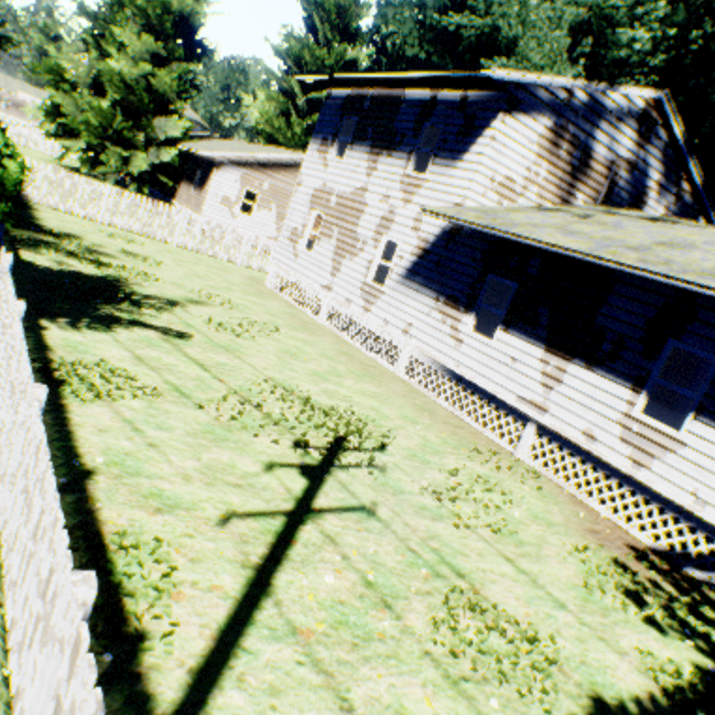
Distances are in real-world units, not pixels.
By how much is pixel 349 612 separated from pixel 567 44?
3318 cm

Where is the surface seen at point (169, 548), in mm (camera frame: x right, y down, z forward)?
(-1790, 1831, 5667)

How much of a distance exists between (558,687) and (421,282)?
1263 cm

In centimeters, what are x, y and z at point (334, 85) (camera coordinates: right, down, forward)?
(-83, -1001, 2267)

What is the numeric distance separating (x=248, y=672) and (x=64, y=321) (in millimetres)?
8626

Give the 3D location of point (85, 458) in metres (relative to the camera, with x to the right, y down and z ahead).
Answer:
(-3.05, 1.14, 6.71)

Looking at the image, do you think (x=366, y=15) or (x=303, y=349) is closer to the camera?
(x=303, y=349)

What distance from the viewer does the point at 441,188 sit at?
56.4 feet

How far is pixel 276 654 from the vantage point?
481 cm

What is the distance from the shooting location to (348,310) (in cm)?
2007

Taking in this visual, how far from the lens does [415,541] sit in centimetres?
766

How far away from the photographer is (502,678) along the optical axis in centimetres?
546

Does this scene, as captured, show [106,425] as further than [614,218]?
No

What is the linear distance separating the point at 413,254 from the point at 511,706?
45.6 ft

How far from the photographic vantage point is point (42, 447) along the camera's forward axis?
414 cm

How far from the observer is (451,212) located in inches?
596

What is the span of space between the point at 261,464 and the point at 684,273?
7.74 metres

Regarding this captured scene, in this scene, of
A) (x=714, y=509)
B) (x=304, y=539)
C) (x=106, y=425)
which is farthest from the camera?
(x=714, y=509)

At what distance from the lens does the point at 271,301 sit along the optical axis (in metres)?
22.2

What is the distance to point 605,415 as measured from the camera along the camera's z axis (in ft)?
38.9

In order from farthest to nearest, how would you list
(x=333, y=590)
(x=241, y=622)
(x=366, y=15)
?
(x=366, y=15), (x=333, y=590), (x=241, y=622)

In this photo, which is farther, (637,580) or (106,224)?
(106,224)

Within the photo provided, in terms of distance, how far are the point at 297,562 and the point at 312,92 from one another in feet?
137
